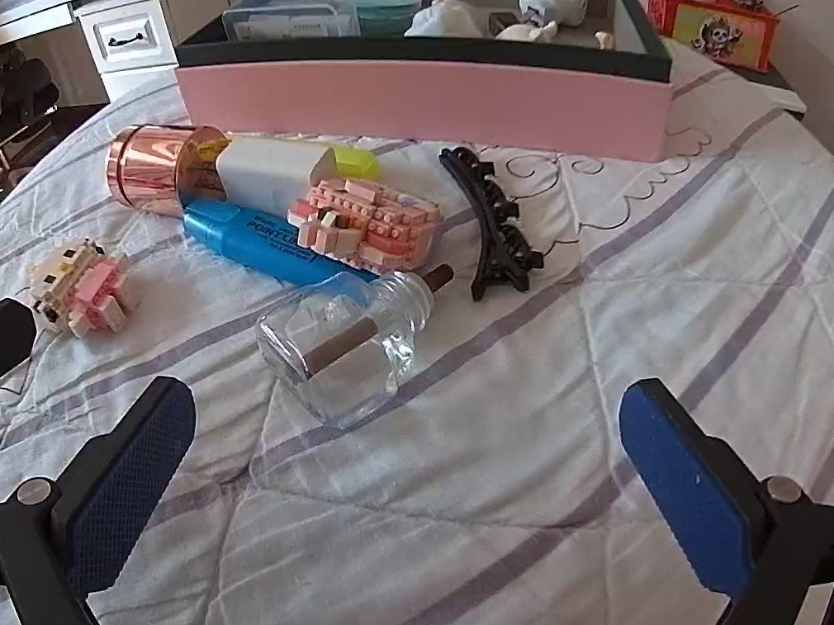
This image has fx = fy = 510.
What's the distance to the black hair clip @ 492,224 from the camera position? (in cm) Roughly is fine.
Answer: 20 cm
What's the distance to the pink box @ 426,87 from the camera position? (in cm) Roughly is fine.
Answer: 25 cm
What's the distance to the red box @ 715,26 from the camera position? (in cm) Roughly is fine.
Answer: 99 cm
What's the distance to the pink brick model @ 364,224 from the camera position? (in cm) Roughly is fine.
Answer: 17 cm
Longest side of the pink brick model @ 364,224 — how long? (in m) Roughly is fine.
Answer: 0.05 m
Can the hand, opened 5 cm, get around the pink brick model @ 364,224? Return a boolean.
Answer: True
